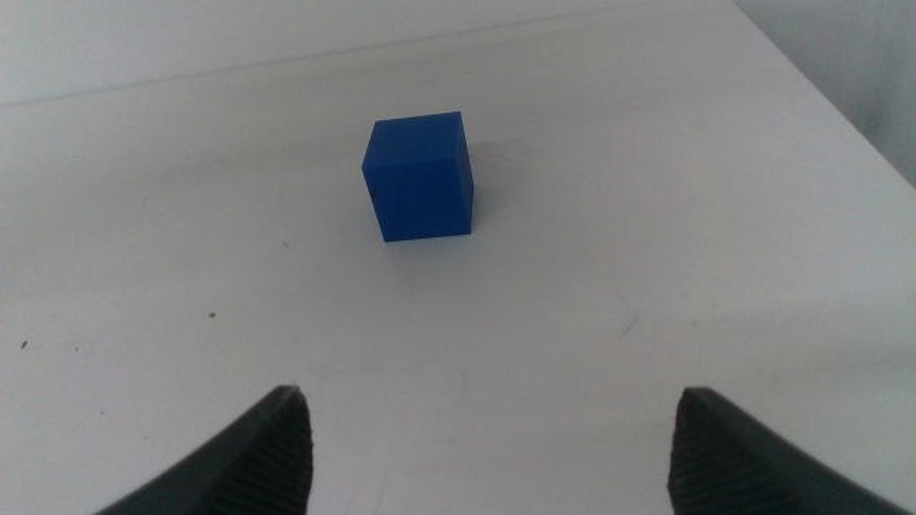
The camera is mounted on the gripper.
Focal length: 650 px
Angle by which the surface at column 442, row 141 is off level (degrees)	1 degree
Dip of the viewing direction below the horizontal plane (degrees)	38 degrees
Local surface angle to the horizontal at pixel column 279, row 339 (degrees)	0 degrees
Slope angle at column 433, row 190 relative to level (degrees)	89 degrees
